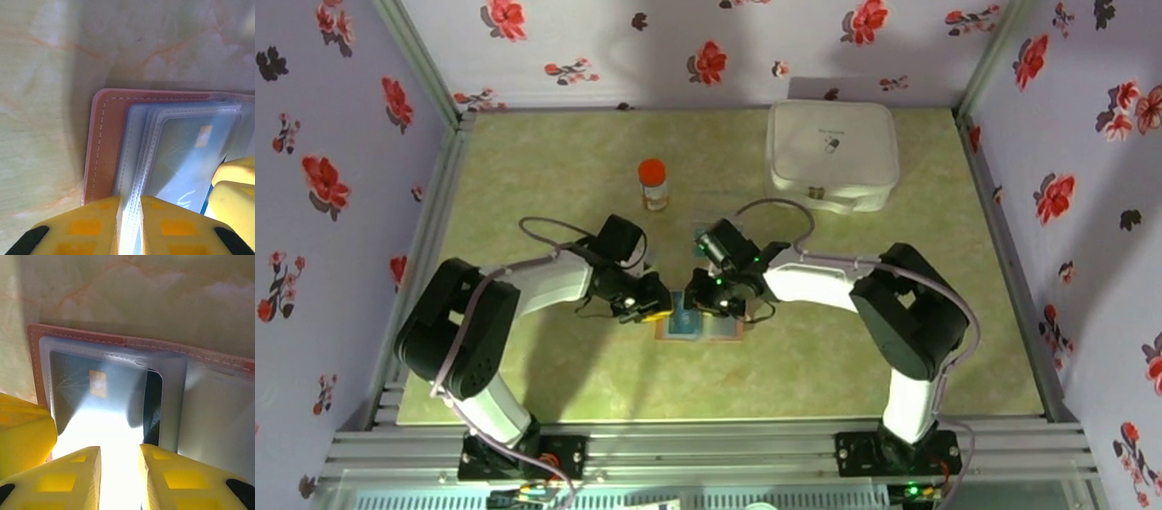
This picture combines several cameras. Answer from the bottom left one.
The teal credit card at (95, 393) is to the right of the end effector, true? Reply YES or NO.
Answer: NO.
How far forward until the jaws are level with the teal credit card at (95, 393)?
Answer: 1 inch.
